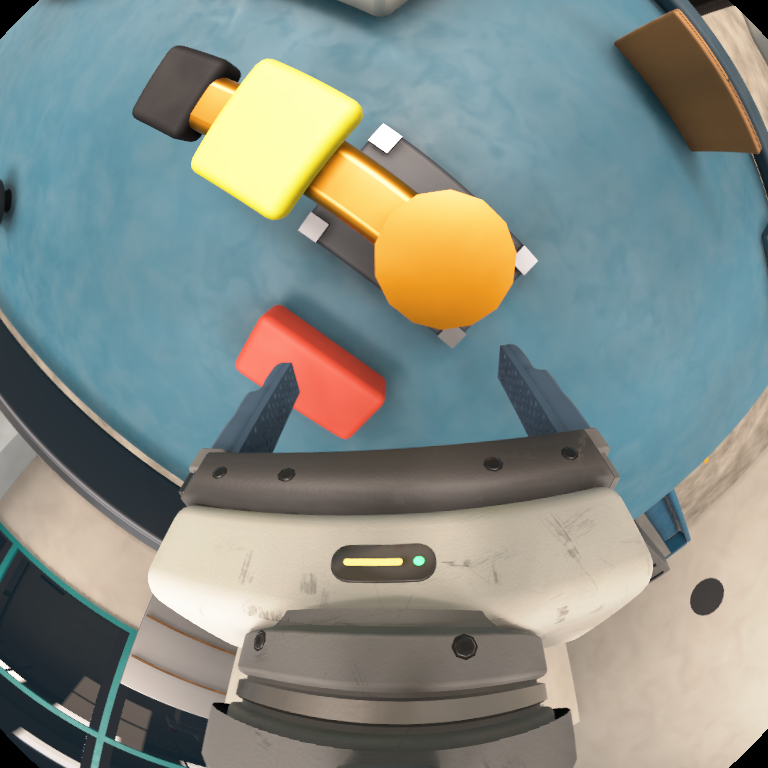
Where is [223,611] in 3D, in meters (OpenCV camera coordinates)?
(-0.031, 0.043, 0.042)

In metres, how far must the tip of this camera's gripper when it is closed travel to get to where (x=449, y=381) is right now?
0.13

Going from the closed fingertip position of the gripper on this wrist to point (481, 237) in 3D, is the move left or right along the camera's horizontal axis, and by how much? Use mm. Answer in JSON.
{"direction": "right", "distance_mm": 27}

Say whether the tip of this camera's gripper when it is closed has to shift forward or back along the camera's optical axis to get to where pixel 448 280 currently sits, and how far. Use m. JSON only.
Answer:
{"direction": "back", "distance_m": 0.058}

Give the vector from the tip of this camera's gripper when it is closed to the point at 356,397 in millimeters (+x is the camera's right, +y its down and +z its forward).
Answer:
(-28, 18, 80)

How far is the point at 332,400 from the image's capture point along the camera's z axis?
246 mm

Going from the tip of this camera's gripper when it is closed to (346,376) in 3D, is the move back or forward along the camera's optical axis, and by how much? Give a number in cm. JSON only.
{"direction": "forward", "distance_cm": 7.3}

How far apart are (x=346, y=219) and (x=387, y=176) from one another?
0.071ft

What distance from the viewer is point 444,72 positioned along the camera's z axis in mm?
143

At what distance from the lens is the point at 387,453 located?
7.6cm

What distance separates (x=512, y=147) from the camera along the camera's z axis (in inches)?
6.76

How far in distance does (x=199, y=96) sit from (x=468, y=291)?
135mm

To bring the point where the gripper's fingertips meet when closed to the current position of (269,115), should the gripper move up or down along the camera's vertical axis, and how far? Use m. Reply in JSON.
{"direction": "up", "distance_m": 0.077}

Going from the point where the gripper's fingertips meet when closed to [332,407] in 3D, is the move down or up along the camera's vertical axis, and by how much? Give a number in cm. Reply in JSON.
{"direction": "down", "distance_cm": 2.7}

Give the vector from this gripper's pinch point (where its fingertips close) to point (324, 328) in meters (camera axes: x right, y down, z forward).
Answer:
(-0.057, -0.039, 0.093)

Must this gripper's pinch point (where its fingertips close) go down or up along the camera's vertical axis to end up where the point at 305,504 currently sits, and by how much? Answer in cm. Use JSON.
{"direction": "down", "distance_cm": 3.5}

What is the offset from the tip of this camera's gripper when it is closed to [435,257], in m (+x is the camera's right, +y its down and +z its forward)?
(0.012, -0.036, -0.062)

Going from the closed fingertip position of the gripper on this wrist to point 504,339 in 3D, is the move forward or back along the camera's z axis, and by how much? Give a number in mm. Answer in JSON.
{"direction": "forward", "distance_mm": 91}

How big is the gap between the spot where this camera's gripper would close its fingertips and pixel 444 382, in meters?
0.13

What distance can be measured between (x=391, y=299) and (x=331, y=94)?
2.98 inches
